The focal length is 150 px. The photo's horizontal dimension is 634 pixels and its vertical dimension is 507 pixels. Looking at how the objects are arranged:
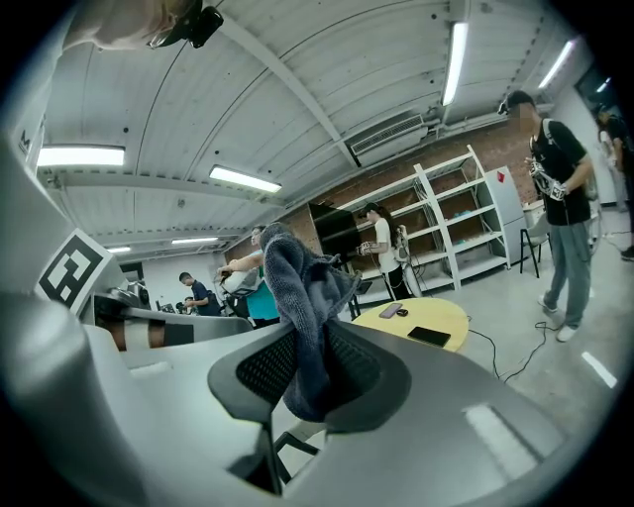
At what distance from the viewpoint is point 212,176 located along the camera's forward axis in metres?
1.44

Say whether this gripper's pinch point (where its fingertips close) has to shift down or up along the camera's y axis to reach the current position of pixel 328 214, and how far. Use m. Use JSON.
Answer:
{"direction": "up", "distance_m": 0.464}

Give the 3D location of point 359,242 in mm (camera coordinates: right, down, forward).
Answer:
(639, -139, 2161)

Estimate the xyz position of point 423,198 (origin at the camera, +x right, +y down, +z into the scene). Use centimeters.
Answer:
(175.2, -86.4, 206.1)

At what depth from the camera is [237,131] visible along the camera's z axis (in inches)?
51.14

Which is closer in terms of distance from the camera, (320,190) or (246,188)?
(246,188)

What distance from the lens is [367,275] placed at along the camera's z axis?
7.802ft

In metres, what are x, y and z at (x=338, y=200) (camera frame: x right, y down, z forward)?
(0.462, -1.051, 2.976)

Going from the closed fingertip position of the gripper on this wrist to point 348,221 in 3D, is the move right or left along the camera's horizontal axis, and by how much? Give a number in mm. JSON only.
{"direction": "right", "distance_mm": 456}

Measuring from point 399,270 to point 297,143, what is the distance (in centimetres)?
210.5

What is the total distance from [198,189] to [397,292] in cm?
298.7

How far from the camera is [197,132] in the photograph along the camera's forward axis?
41.81 inches

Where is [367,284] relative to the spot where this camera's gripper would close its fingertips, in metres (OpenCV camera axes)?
(0.642, 0.359, 1.677)

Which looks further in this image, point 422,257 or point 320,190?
point 320,190

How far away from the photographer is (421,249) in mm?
2265

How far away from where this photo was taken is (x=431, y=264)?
218.9 centimetres

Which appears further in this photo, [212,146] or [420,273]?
[420,273]

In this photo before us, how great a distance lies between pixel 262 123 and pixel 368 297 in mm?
2888

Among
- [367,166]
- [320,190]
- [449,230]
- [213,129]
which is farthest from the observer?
[320,190]

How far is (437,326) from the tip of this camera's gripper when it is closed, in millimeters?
672

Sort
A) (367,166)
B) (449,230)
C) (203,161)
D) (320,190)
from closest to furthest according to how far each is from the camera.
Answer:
(203,161) < (449,230) < (367,166) < (320,190)

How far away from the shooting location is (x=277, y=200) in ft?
11.02

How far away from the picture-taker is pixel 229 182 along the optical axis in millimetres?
2167

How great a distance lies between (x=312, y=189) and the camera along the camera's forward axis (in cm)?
318.5

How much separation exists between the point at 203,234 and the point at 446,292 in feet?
17.44

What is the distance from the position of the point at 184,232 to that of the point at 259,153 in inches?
115.51

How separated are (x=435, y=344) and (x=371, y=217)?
134.8cm
